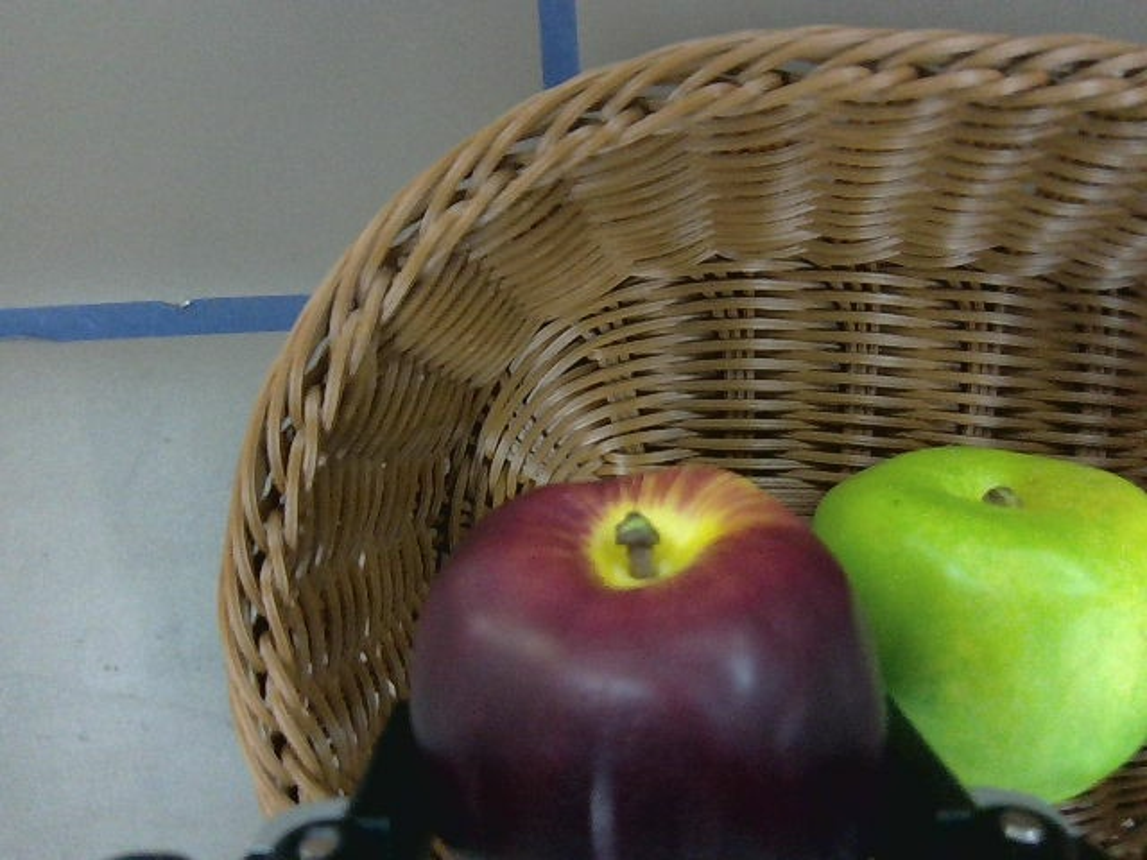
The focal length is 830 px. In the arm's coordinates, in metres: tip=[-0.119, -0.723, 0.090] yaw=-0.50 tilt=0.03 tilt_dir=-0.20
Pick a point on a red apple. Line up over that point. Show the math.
Red apple: at (642, 676)
Going straight down, the gripper lands at: (638, 730)
Offset right in the image ≈ -0.002 m
Offset up in the image ≈ 0.027 m
Image right, in the arm's axes = (cos(yaw), sin(yaw)) = (cos(-0.50), sin(-0.50)) = (0.878, -0.479)
Image up, in the arm's axes = (-sin(yaw), cos(yaw)) = (0.479, 0.878)
Move = offset right × image right + offset up × image up = -0.002 × (0.878, -0.479) + 0.027 × (0.479, 0.878) = (0.011, 0.025) m
Goal = tip + move = (-0.119, -0.723) + (0.011, 0.025) = (-0.108, -0.698) m
Distance to move = √(0.011² + 0.025²) = 0.027 m
Lined up before the move (within 0.02 m)? 0.027 ≥ 0.02, so no
